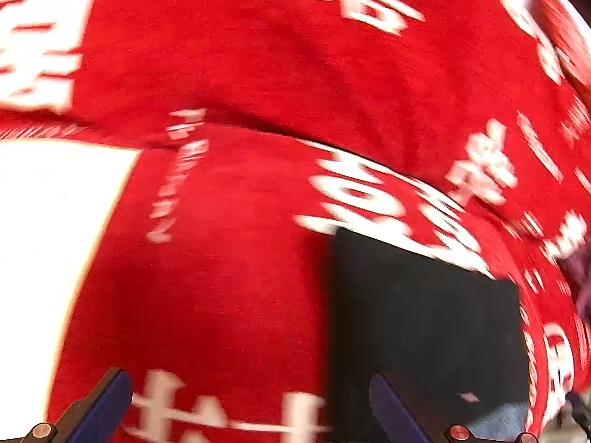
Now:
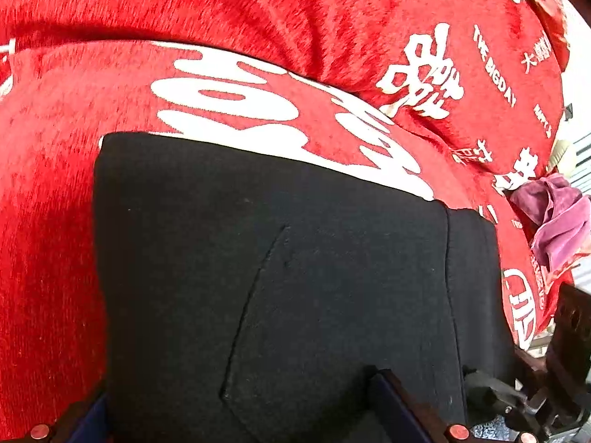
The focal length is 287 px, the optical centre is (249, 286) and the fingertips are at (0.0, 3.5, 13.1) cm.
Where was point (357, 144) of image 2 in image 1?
[435, 230]
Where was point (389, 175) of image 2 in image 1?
[457, 254]
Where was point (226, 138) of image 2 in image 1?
[367, 228]
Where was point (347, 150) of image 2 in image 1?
[429, 235]
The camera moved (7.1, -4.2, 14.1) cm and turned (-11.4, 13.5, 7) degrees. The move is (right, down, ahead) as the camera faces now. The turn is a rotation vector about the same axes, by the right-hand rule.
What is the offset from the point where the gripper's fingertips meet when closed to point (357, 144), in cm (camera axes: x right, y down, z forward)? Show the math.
In image 1: (435, 230)
Lens distortion: too large to triangulate
Estimated depth ≈ 26.8 cm
Right of the camera ≈ 11.8 cm
Down from the camera ≈ -15.5 cm
Offset = (right, down, depth) - fingertips = (11.8, -15.5, 26.8) - (0.0, 3.5, 13.1) = (11.8, -19.0, 13.7) cm
Would closing now pinch that exact spot? no
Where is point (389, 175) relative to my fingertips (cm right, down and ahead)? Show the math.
In image 1: (457, 254)
Lens distortion: too large to triangulate
Estimated depth ≈ 26.4 cm
Right of the camera ≈ 15.0 cm
Down from the camera ≈ -12.0 cm
Offset = (right, down, depth) - fingertips = (15.0, -12.0, 26.4) - (0.0, 3.5, 13.1) = (15.0, -15.5, 13.3) cm
Would closing now pinch that exact spot? no
